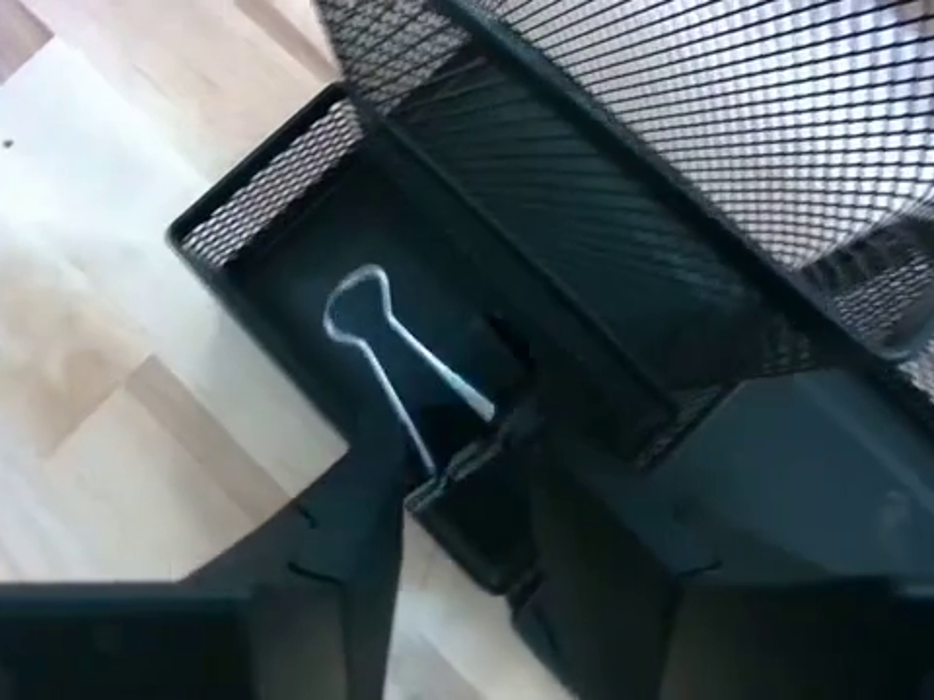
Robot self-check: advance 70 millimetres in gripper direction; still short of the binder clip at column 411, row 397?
No
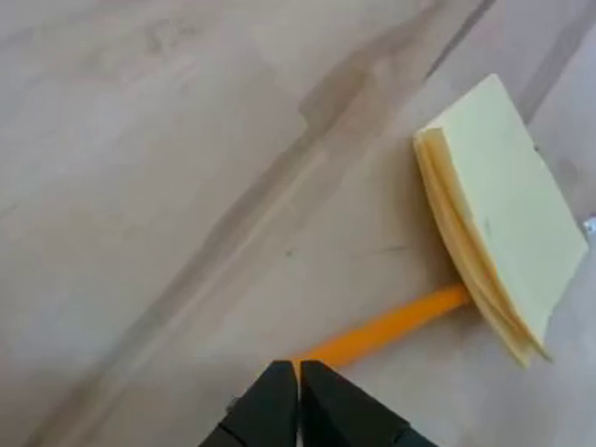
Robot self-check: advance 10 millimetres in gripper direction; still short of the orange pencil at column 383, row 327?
Yes
